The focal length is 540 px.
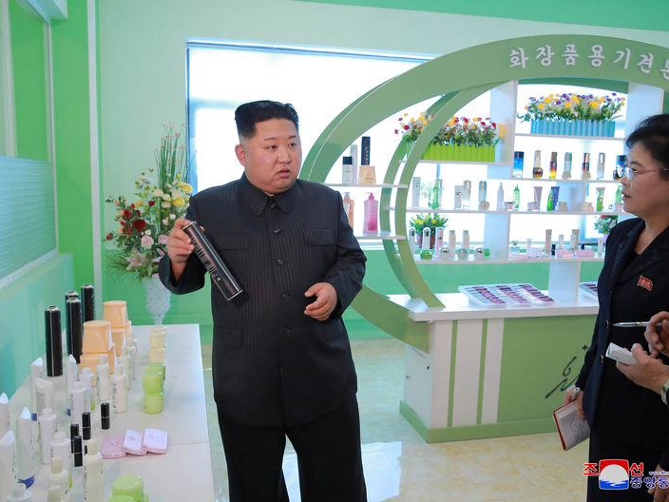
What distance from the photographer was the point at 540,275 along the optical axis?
6066mm

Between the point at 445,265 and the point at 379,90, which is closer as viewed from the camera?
the point at 379,90

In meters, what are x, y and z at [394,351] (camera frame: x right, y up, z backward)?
(0.59, -0.99, -5.30)

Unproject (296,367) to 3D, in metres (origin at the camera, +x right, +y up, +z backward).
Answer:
(-0.12, -0.38, -1.76)

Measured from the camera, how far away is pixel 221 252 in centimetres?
179

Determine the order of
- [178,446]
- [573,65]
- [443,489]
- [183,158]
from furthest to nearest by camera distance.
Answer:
[183,158], [573,65], [443,489], [178,446]

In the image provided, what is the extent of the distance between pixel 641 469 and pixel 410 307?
5.75ft

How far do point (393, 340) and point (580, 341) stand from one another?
2.27 metres

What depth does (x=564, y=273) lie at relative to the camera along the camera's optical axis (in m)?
3.82

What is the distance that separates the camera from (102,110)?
4.79 meters

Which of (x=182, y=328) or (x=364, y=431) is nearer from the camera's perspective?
(x=182, y=328)

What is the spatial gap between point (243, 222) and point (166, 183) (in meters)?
2.13

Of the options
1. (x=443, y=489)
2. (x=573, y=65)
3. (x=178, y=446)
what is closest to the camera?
(x=178, y=446)

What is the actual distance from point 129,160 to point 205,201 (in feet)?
11.1

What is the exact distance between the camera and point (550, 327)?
3528 millimetres

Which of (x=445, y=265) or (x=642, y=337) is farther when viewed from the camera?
(x=445, y=265)

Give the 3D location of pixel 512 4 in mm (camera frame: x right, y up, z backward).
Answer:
(1825, 2527, -5541)

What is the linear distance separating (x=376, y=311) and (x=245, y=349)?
163cm

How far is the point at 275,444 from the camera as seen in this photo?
1.82 m

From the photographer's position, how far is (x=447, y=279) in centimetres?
582

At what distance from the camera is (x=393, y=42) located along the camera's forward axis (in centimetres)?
533

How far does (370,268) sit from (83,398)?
4.11 m

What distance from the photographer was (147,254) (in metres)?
3.45
